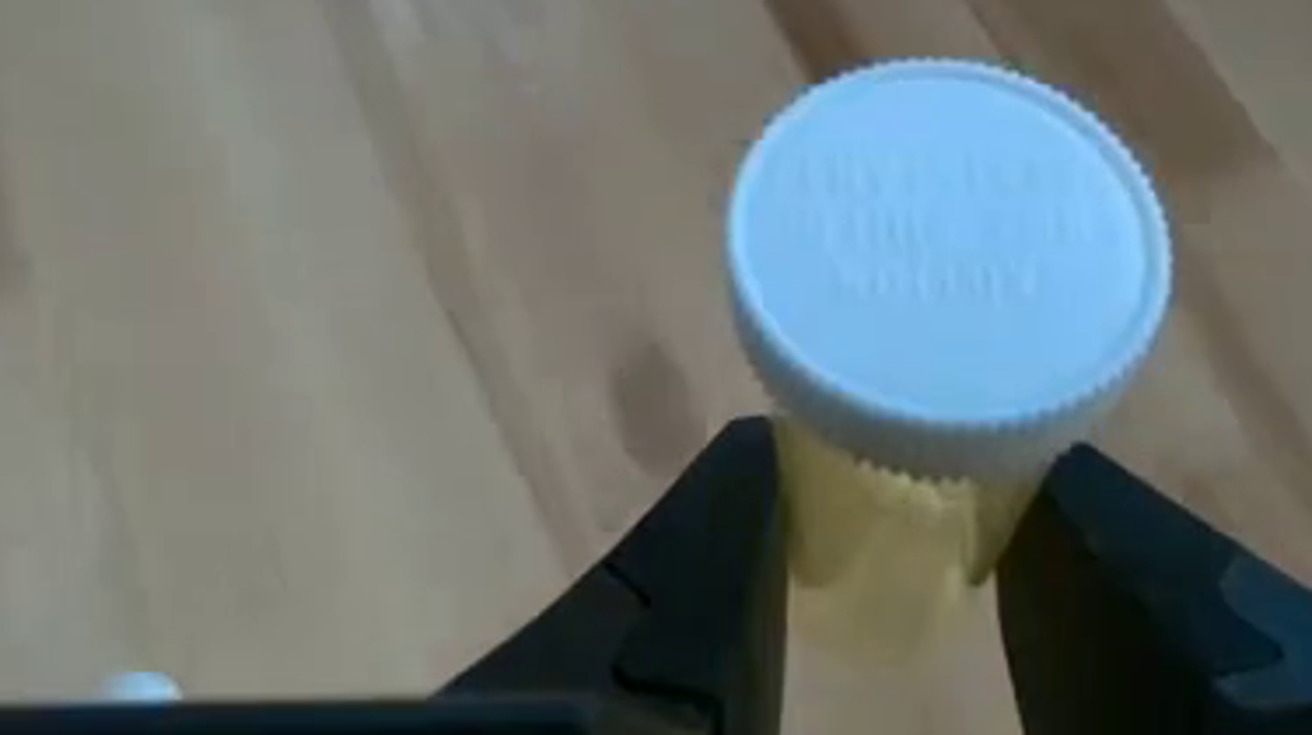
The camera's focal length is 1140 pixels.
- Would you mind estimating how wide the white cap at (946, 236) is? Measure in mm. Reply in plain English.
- In reality, the white cap at (946, 236) is 25mm wide.
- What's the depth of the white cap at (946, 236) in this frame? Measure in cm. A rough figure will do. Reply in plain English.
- The white cap at (946, 236) is at a depth of 7cm.
